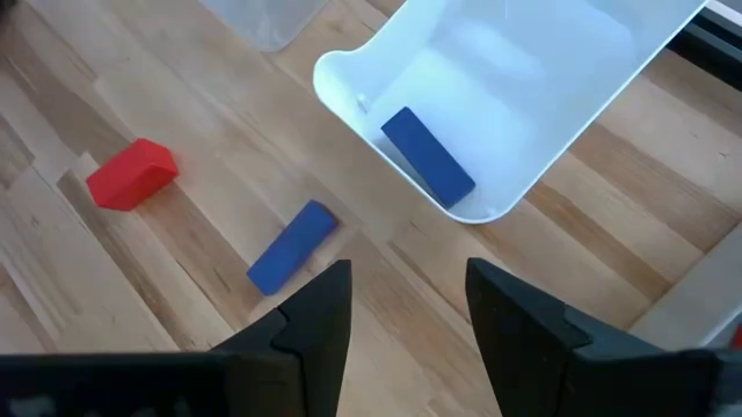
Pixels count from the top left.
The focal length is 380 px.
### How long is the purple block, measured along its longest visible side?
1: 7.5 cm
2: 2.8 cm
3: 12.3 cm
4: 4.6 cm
1

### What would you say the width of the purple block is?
2.5 cm

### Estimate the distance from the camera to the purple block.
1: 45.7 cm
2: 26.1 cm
2

